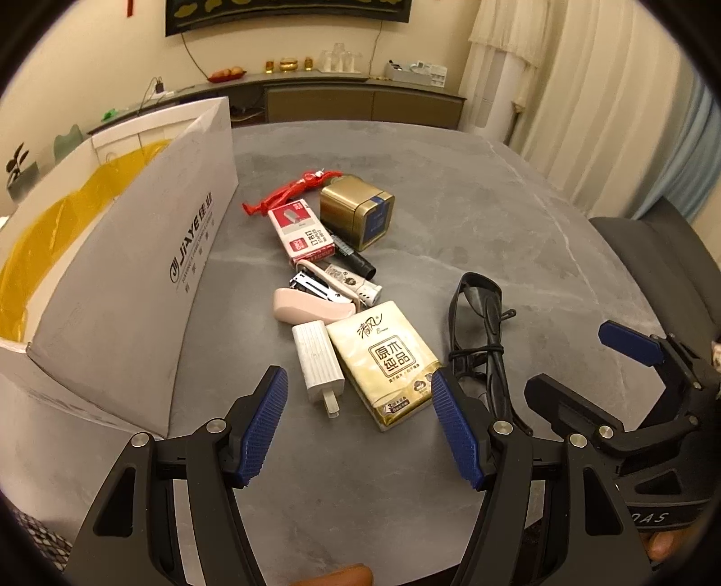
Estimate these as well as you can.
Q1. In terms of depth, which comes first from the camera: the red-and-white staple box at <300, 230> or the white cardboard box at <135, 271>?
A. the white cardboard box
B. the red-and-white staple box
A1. A.

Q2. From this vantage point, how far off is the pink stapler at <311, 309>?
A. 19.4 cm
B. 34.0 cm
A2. A.

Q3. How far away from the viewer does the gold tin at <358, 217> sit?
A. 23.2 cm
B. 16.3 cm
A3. A.

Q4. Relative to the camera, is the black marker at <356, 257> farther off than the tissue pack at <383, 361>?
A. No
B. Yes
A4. B.

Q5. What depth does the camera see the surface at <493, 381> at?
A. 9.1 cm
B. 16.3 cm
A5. B.

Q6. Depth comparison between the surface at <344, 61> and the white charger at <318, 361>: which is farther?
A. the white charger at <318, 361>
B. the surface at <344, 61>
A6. B.

